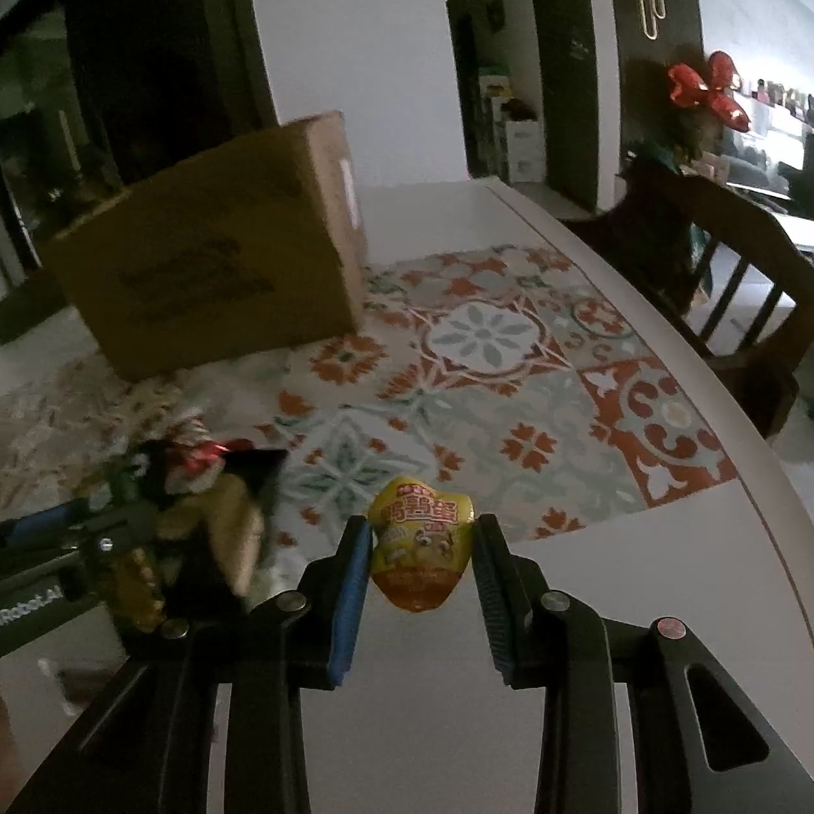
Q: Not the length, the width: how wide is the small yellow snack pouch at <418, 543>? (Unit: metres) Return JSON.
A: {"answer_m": 0.029}
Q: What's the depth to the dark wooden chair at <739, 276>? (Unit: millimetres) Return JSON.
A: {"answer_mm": 312}
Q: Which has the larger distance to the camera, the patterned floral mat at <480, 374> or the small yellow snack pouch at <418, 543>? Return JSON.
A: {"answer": "patterned floral mat"}
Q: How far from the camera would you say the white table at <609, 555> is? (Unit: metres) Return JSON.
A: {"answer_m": 0.145}
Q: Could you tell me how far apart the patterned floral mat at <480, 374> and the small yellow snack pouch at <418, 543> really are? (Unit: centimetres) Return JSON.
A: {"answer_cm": 13.9}
